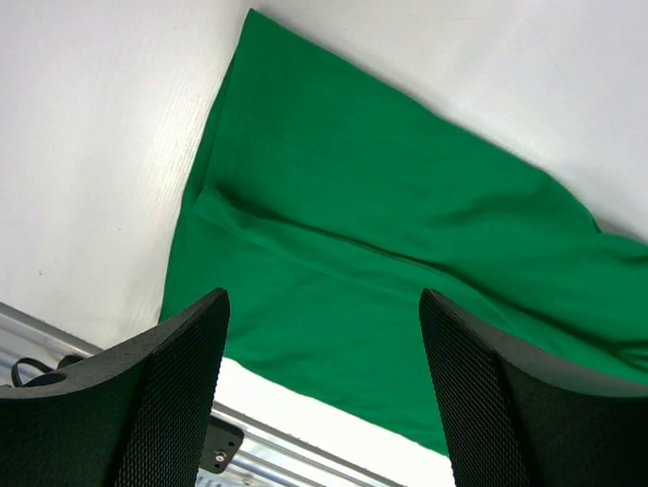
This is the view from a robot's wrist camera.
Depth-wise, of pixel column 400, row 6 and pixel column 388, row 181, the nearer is pixel column 400, row 6.
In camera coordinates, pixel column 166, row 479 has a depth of 93 mm.
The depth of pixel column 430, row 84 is 294 mm.
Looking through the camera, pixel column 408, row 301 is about 363 mm away.
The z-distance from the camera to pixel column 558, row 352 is 360 mm.
